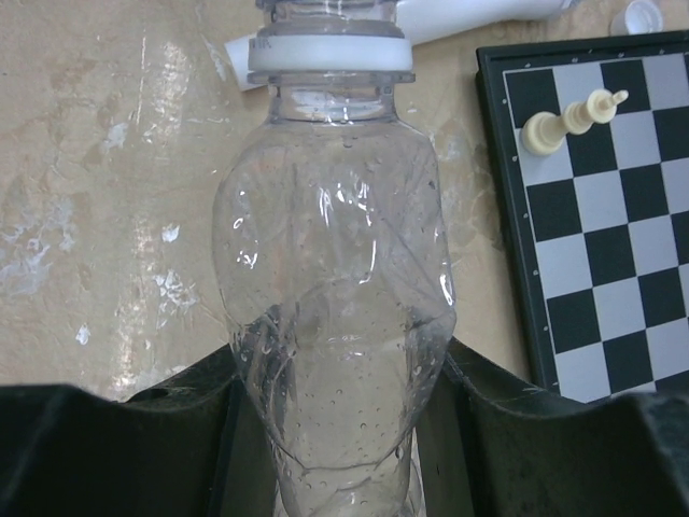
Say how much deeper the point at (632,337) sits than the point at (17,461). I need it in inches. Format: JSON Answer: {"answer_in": 9.6}
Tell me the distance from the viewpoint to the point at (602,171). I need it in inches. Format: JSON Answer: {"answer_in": 10.7}
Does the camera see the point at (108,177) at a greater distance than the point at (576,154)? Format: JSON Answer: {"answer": false}
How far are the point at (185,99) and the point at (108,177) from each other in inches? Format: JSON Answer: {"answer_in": 2.4}
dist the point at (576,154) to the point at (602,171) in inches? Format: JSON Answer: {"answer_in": 0.9}
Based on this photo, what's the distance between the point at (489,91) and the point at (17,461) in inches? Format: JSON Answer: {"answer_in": 10.8}
